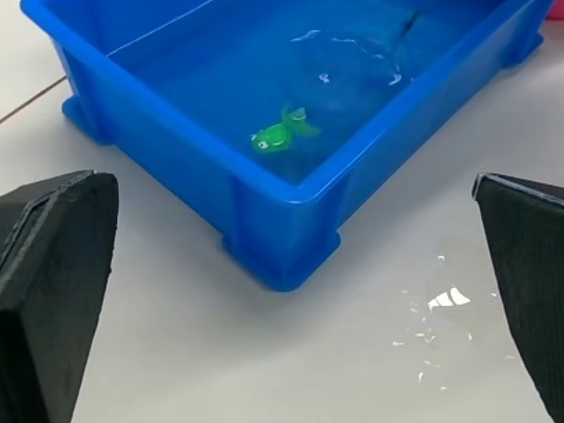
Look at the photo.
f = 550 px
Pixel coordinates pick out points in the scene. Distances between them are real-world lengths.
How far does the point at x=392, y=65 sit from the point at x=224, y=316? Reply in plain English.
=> My estimate is 183 mm.
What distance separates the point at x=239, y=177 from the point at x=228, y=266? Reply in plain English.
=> It comes to 75 mm.
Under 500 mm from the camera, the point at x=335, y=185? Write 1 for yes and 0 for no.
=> 1
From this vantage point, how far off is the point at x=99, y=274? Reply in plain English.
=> 87 mm.
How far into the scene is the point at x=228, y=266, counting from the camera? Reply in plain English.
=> It's 268 mm away.
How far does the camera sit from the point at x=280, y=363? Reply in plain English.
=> Maybe 243 mm.
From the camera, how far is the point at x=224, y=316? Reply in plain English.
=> 254 mm.
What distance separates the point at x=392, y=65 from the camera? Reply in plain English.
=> Looks like 330 mm.
